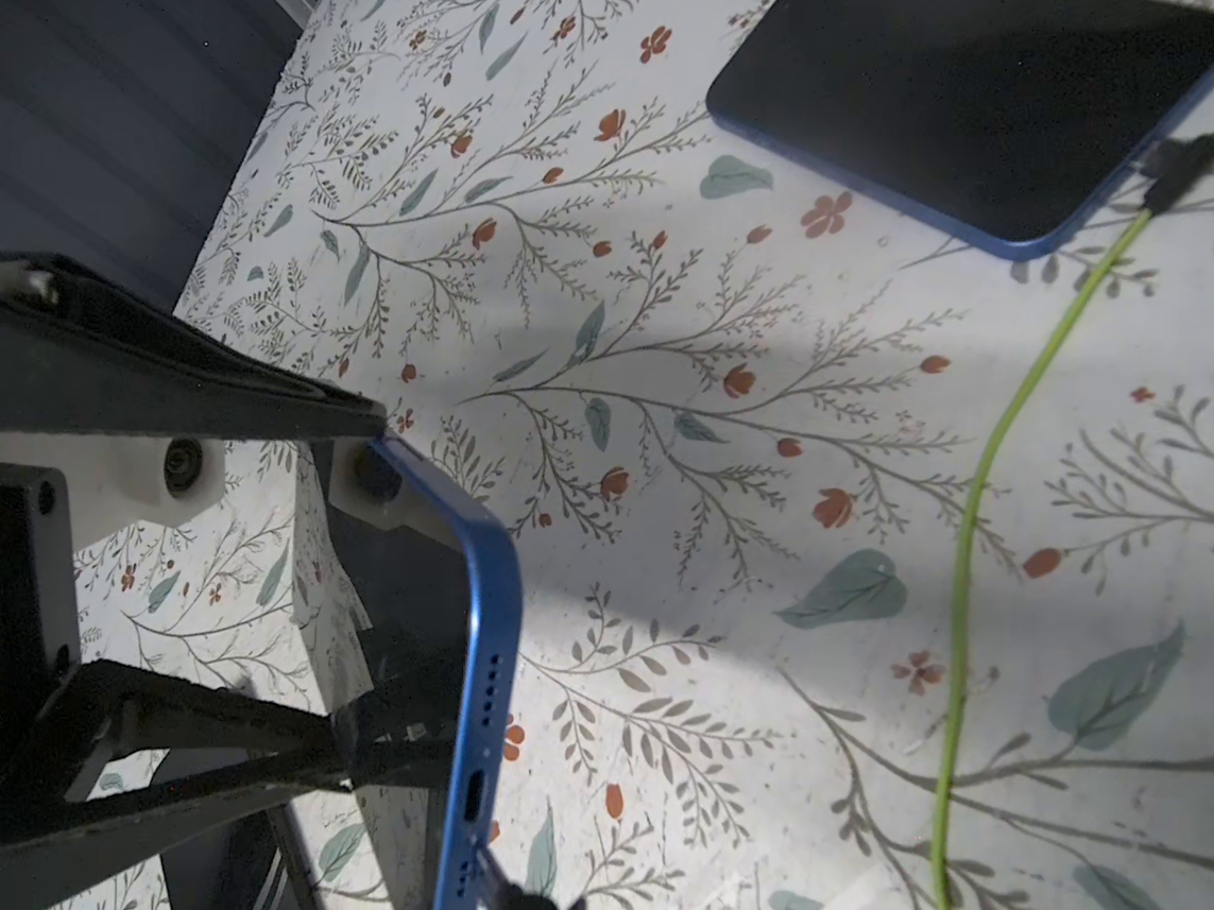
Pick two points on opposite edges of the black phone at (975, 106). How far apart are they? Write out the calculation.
Actual size ≈ 14.8 cm
Opposite edges: (732, 58), (1155, 143)
Size in pixels = √((1155 - 732)² + (143 - 58)²) = 431 px
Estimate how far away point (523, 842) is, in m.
0.231
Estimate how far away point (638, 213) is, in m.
0.295
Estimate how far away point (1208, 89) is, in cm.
18.8
